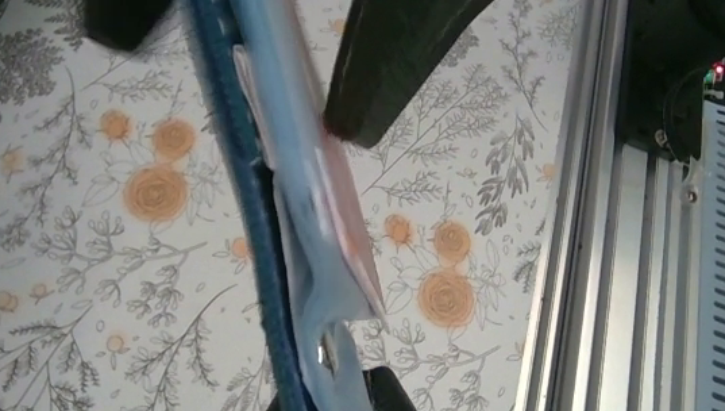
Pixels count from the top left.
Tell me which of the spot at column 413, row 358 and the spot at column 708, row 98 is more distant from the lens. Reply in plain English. Between the spot at column 708, row 98 and the spot at column 413, row 358, the one that lies farther from the camera is the spot at column 708, row 98.
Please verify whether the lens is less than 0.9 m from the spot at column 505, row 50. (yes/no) Yes.
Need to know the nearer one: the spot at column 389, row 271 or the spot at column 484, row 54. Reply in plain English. Of the spot at column 389, row 271 and the spot at column 484, row 54, the one in front from the camera's view is the spot at column 389, row 271.
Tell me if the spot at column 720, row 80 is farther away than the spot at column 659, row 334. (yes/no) Yes.
